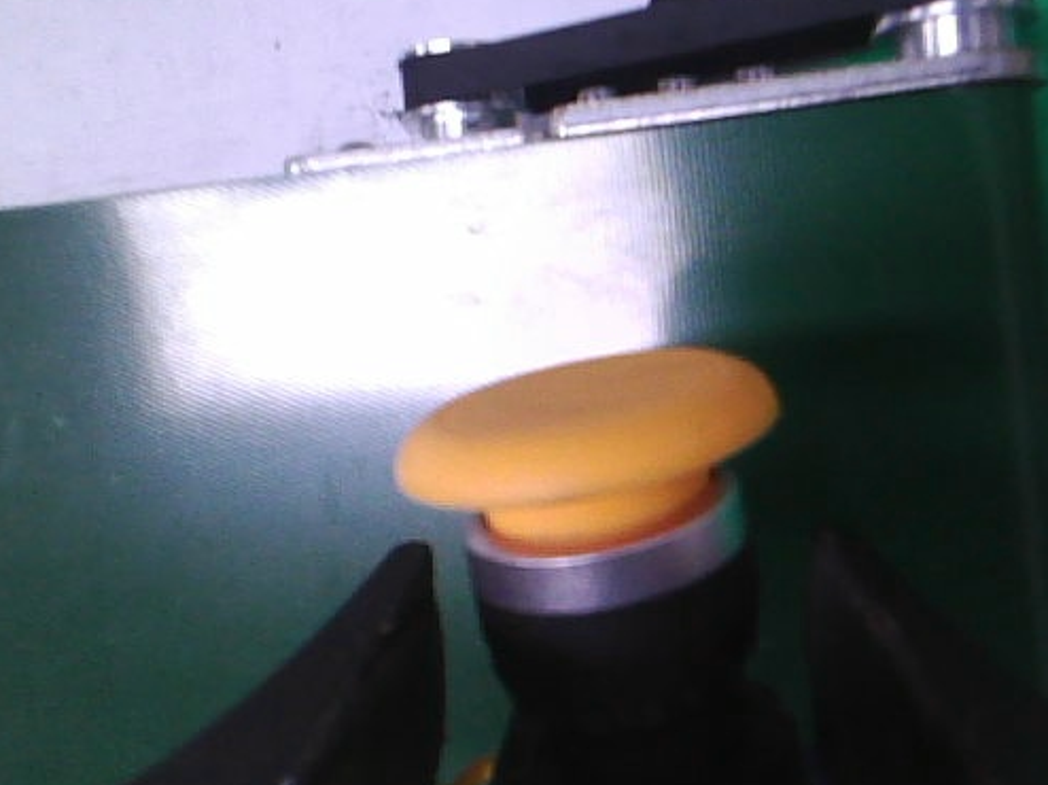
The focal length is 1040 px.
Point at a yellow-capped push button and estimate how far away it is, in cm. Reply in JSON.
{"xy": [592, 455], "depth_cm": 9.5}
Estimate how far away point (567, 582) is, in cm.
9.6
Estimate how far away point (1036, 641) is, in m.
0.176
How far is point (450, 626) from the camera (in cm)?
9.2
